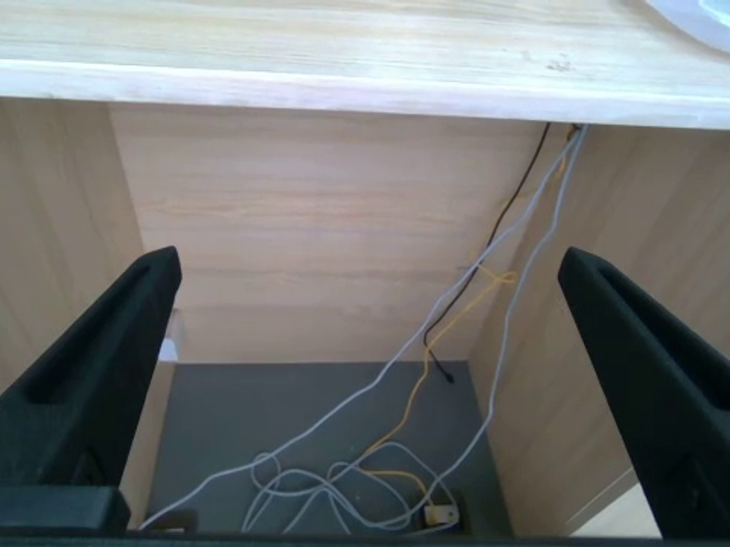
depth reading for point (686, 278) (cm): 60
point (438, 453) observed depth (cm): 109
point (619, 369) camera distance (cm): 11
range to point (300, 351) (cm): 117
